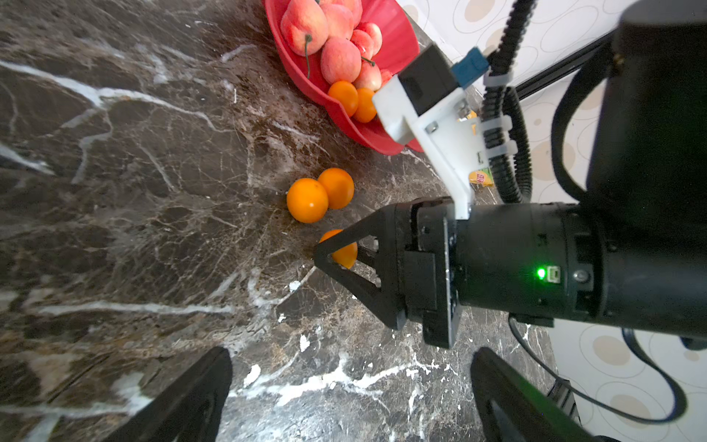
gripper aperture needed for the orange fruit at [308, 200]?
1.2 inches
